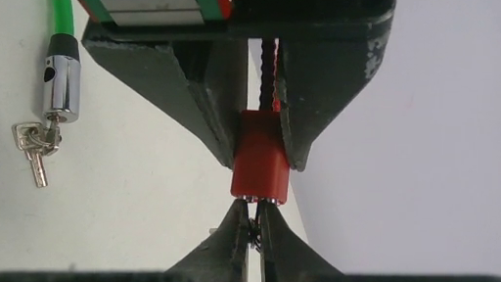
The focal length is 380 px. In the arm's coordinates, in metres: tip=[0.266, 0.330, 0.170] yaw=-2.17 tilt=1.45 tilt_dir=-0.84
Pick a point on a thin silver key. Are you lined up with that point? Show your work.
Thin silver key: at (23, 130)
Where the gripper would land if lowered straight down: (7, 241)
Offset right in the image ≈ -0.009 m (measured in the arm's xy plane; from this camera angle, the point appears right of the landing spot)
Offset up in the image ≈ 0.066 m
Image right, in the arm's axes = (cos(yaw), sin(yaw)) = (cos(-2.17), sin(-2.17)) = (-0.564, -0.826)
Image up, in the arm's axes = (-sin(yaw), cos(yaw)) = (0.826, -0.564)
Move = offset right * image right + offset up * image up = -0.009 * (-0.564, -0.826) + 0.066 * (0.826, -0.564) = (0.060, -0.030) m
New position = tip + move = (0.266, 0.330) + (0.060, -0.030) = (0.326, 0.300) m
Length of the move = sqrt(0.060^2 + (-0.030)^2) = 0.067 m
Lined up (within 0.02 m)? 0.067 >= 0.02, so no
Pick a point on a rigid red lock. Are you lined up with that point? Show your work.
Rigid red lock: at (260, 164)
Where the gripper would land if lowered straight down: (7, 241)
Offset right in the image ≈ -0.019 m (measured in the arm's xy plane; from this camera angle, the point appears right of the landing spot)
Offset up in the image ≈ 0.007 m
Image right, in the arm's axes = (cos(yaw), sin(yaw)) = (cos(-2.17), sin(-2.17)) = (-0.564, -0.826)
Image up, in the arm's axes = (-sin(yaw), cos(yaw)) = (0.826, -0.564)
Move = offset right * image right + offset up * image up = -0.019 * (-0.564, -0.826) + 0.007 * (0.826, -0.564) = (0.016, 0.012) m
New position = tip + move = (0.266, 0.330) + (0.016, 0.012) = (0.282, 0.342) m
Length of the move = sqrt(0.016^2 + 0.012^2) = 0.02000 m
Lined up (within 0.02 m)? 0.02000 >= 0.02, so no
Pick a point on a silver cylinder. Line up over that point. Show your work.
Silver cylinder: at (63, 70)
Where the gripper would land if lowered straight down: (7, 241)
Offset right in the image ≈ -0.005 m (measured in the arm's xy plane; from this camera angle, the point appears right of the landing spot)
Offset up in the image ≈ 0.107 m
Image right, in the arm's axes = (cos(yaw), sin(yaw)) = (cos(-2.17), sin(-2.17)) = (-0.564, -0.826)
Image up, in the arm's axes = (-sin(yaw), cos(yaw)) = (0.826, -0.564)
Move = offset right * image right + offset up * image up = -0.005 * (-0.564, -0.826) + 0.107 * (0.826, -0.564) = (0.091, -0.056) m
New position = tip + move = (0.266, 0.330) + (0.091, -0.056) = (0.357, 0.274) m
Length of the move = sqrt(0.091^2 + (-0.056)^2) = 0.107 m
Lined up before moving (within 0.02 m)? 0.107 >= 0.02, so no
